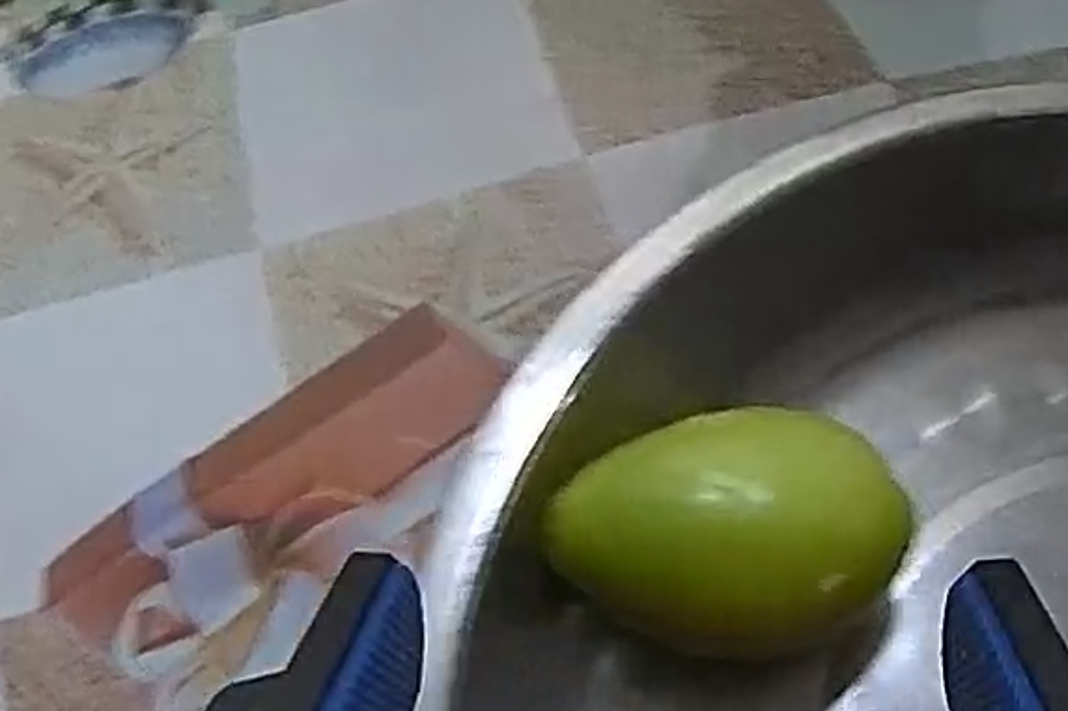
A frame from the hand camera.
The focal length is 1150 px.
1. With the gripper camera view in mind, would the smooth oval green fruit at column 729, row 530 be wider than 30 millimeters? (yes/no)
Yes
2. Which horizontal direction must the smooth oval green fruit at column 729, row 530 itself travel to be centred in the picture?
left
